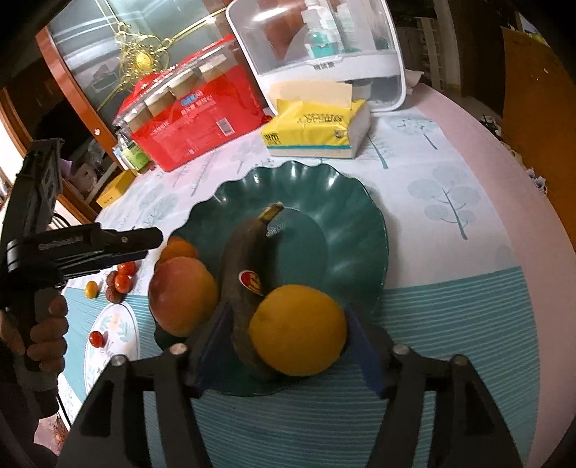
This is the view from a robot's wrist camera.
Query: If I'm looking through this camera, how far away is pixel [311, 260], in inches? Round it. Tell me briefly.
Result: Along the camera's viewing axis, pixel [311, 260] is 7 inches out.
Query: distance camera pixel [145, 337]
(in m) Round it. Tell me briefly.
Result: The camera is separated from pixel [145, 337] by 0.21 metres.
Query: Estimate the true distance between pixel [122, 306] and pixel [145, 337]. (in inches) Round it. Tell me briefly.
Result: Taking depth into account, pixel [122, 306] and pixel [145, 337] are 4 inches apart.
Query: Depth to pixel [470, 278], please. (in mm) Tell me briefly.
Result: The depth of pixel [470, 278] is 129 millimetres.
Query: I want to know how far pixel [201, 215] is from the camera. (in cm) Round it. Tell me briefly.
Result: The depth of pixel [201, 215] is 26 centimetres.
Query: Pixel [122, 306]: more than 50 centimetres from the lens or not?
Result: No.
